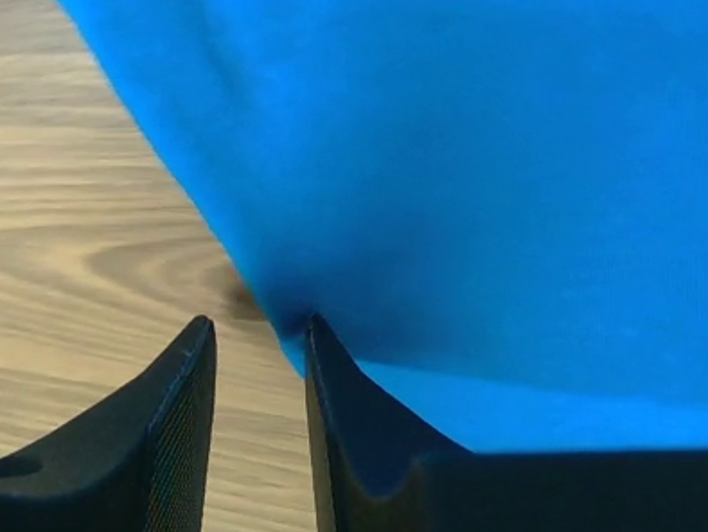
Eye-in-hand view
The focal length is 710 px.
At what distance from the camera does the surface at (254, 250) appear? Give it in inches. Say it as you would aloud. Six inches.
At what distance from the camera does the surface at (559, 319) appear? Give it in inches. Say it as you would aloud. Five inches.
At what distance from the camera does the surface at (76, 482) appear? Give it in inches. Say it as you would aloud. Three inches.
